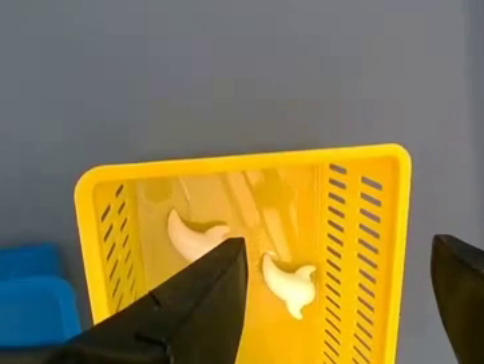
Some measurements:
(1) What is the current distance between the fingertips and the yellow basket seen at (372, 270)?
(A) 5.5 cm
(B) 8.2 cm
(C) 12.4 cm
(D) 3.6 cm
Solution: B
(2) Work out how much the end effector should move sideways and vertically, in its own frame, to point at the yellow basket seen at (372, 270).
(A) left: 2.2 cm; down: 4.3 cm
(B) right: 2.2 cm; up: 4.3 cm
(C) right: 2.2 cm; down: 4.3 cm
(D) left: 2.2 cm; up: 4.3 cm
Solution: C
